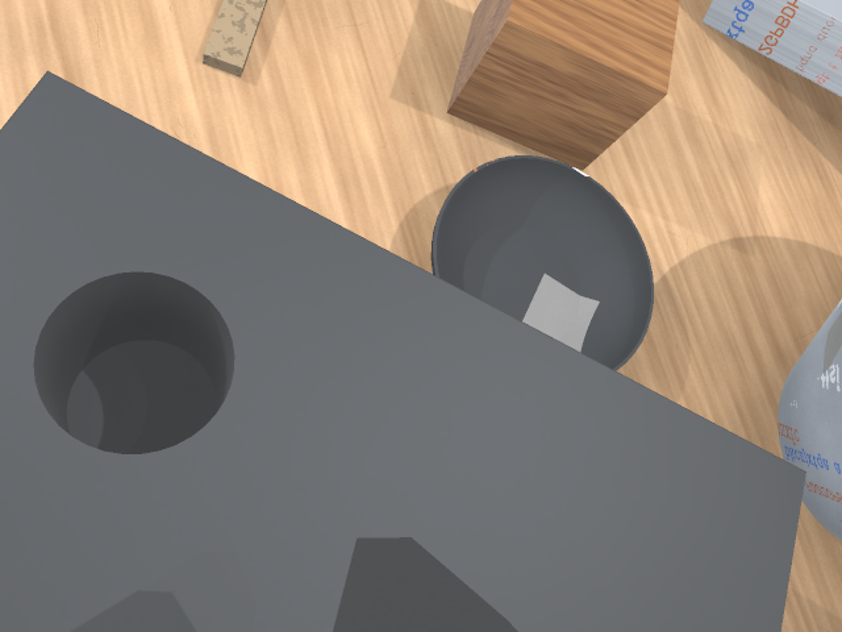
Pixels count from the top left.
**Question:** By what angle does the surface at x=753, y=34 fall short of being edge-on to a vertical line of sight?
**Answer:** Roughly 0°

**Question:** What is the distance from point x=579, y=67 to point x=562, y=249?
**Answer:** Roughly 6.3 cm

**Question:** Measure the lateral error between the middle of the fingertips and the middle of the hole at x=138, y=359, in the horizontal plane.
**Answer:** Roughly 3.8 cm

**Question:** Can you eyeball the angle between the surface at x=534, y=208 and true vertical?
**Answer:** Roughly 54°

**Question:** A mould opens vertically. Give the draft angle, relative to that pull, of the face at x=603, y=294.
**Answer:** Roughly 53°

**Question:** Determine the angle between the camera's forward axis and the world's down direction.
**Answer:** Roughly 26°

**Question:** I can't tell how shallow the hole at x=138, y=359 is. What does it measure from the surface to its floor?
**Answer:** Roughly 5.1 cm

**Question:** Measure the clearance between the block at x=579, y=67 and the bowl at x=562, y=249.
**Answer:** Roughly 1.6 cm

